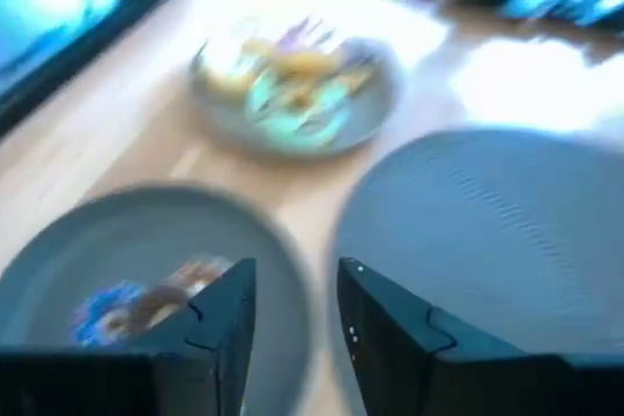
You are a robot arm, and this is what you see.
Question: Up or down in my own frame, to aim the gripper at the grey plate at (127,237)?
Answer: Down

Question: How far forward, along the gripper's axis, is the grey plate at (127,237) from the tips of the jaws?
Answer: About 13.9 centimeters

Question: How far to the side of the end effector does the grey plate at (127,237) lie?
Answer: Left by 10.4 centimeters

